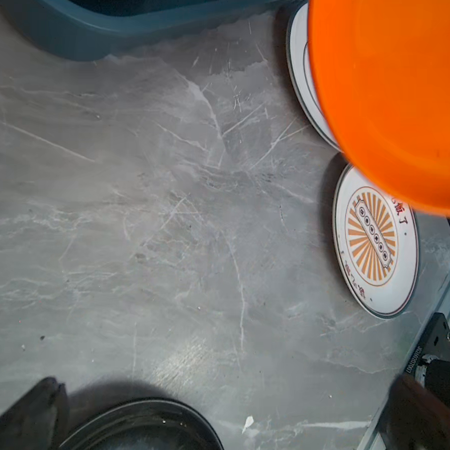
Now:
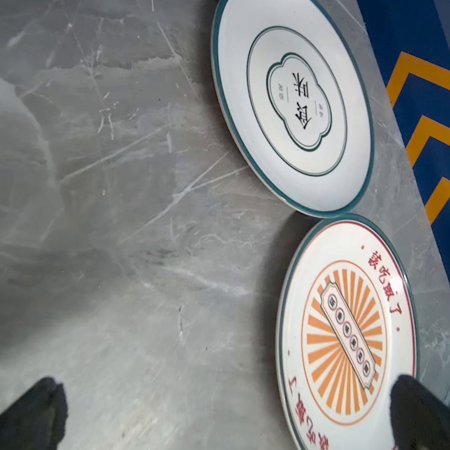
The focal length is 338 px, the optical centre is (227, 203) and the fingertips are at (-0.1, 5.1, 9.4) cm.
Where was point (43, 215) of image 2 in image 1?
[218, 153]
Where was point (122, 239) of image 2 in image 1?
[251, 166]
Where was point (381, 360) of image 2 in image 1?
[394, 252]
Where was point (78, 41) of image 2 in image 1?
[220, 58]
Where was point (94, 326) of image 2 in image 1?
[244, 210]
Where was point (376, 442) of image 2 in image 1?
[393, 297]
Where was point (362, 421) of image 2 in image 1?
[383, 285]
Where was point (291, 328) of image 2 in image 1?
[339, 223]
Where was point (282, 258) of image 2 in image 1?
[330, 183]
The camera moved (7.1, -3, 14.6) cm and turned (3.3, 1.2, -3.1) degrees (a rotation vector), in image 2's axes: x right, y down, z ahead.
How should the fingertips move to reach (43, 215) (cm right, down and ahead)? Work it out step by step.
Match in image 1: (218, 153)
Lens distortion: small
Corrected for the turn = (218, 153) rotated by (-3.3, -1.2, 3.1) degrees = (213, 172)
Disparity in x = 213 − 43 = 170 px
Pixels from centre = 213 − 227 = -14 px
Depth = (focal length × move right − pixels from centre × move ahead) ÷ disparity = (338 × 7.1 − (-14) × 14.6) ÷ 170 = (2399.8 − (-204.4)) ÷ 170 = 2604.2 ÷ 170 = 15.3 cm
Right of the camera = (x − centre x) × depth ÷ focal length = (43 − 227) × 15.3 ÷ 338 = -8.3 cm
Down from the camera = (y − centre y) × depth ÷ focal length = (215 − 203) × 15.3 ÷ 338 = 0.5 cm
Offset = (right, down, depth) − fingertips = (-8.3, 0.5, 15.3) − (-0.1, 5.1, 9.4) = (-8.2, -4.6, 5.9) cm
Would the fingertips close on that exact spot? no
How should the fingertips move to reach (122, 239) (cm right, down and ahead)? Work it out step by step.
Match in image 1: (251, 166)
Lens distortion: small
Corrected for the turn = (251, 166) rotated by (-3.3, -1.2, 3.1) degrees = (245, 187)
Disparity in x = 245 − 122 = 123 px
Pixels from centre = 245 − 227 = 18 px
Depth = (focal length × move right − pixels from centre × move ahead) ÷ disparity = (338 × 7.1 − 18 × 14.6) ÷ 123 = (2399.8 − 262.8) ÷ 123 = 2137 ÷ 123 = 17.4 cm
Right of the camera ≈ -5.4 cm
Down from the camera ≈ 1.7 cm
Offset = (right, down, depth) − fingertips = (-5.4, 1.7, 17.4) − (-0.1, 5.1, 9.4) = (-5.3, -3.4, 8.0) cm
Would the fingertips close on that exact spot? no
